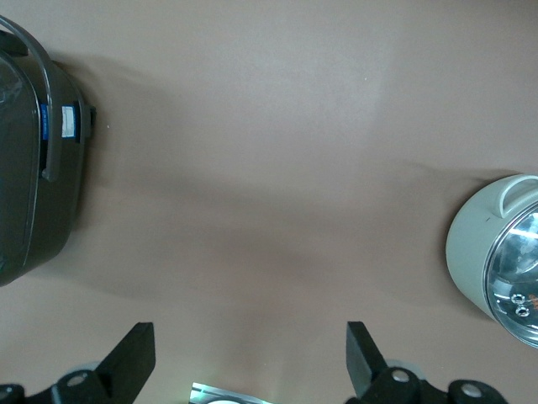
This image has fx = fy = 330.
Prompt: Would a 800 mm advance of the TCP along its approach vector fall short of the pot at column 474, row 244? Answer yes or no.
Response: no

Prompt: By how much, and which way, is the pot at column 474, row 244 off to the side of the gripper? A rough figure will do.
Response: Estimate: 12 in right.

